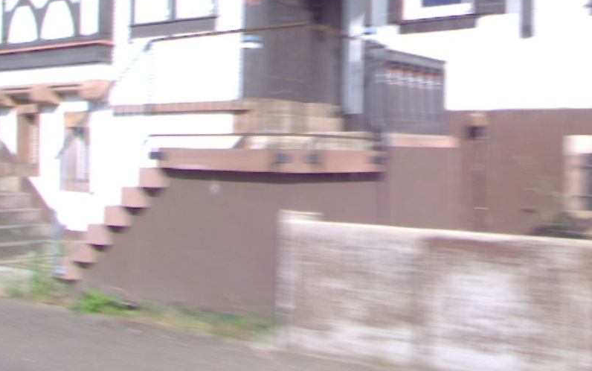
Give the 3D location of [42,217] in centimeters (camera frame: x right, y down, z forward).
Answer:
(-313, 38, 1012)

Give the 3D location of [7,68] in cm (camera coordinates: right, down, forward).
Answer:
(-361, -147, 1018)

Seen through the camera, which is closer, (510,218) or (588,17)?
(588,17)

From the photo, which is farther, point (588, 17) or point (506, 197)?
point (506, 197)

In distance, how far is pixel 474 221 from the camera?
752cm

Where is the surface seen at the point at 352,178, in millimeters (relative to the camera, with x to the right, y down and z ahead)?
(495, -56, 6321)

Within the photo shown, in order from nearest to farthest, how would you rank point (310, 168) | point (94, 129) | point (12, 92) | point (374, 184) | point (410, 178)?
point (310, 168) < point (374, 184) < point (410, 178) < point (94, 129) < point (12, 92)

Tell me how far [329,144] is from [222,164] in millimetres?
1139

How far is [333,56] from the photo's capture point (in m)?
8.59

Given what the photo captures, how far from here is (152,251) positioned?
23.0 ft

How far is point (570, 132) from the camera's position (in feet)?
22.2

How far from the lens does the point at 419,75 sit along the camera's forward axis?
7470 millimetres

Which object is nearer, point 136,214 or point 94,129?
point 136,214

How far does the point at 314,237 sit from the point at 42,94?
5.93 meters

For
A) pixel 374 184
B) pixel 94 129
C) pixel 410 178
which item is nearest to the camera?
pixel 374 184

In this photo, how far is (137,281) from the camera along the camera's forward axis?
7160 mm

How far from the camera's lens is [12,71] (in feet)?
33.4

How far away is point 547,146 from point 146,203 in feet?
12.6

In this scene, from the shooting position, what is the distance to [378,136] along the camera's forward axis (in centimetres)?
665

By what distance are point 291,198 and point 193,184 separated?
45.0 inches

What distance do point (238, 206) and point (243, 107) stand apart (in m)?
1.62

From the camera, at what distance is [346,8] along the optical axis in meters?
8.63

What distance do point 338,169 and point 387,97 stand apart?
0.99m
